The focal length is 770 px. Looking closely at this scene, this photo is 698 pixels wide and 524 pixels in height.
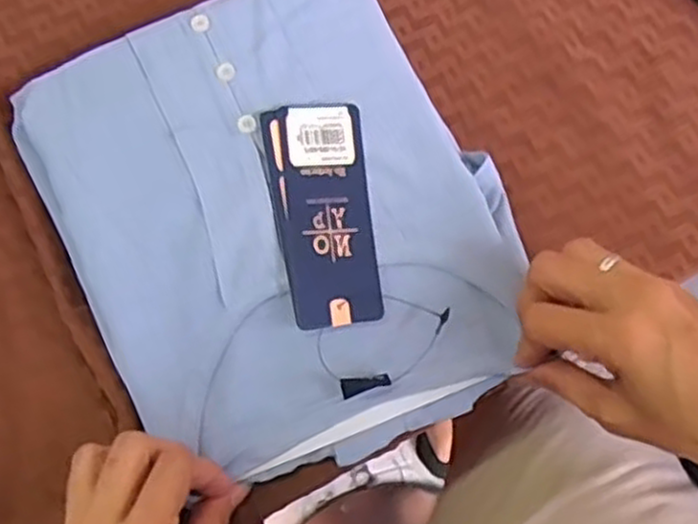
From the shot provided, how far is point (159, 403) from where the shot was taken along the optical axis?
386 mm

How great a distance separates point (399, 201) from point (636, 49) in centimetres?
18.6

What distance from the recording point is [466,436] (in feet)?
1.785

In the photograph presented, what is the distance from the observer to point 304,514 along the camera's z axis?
0.997 metres

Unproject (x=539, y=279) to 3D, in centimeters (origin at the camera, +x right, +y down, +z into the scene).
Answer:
(9.1, 0.8, 37.3)

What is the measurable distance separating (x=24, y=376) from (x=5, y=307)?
42 mm

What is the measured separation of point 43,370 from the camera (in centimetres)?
41.5

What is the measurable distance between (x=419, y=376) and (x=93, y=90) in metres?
0.236

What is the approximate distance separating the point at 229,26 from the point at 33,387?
228mm

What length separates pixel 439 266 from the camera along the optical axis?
1.337 ft

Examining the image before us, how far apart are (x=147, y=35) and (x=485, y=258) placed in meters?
0.224

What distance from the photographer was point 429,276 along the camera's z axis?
406 millimetres

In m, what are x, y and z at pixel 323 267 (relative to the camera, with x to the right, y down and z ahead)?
(-0.014, 0.003, 0.396)

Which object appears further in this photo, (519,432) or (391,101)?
(519,432)

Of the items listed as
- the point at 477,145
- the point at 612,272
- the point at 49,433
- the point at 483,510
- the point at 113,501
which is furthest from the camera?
the point at 483,510

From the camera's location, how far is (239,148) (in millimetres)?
408

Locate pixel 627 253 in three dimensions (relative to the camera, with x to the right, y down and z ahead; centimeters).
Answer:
(15.7, -0.5, 44.0)

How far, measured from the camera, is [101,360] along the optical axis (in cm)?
40.0

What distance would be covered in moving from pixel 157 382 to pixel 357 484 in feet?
2.201

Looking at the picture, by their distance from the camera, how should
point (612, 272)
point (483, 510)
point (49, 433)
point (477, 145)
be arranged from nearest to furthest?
point (612, 272) < point (49, 433) < point (477, 145) < point (483, 510)

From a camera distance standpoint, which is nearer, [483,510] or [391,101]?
[391,101]

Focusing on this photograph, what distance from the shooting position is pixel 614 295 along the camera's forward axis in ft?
1.148

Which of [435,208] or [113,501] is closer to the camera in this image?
[113,501]
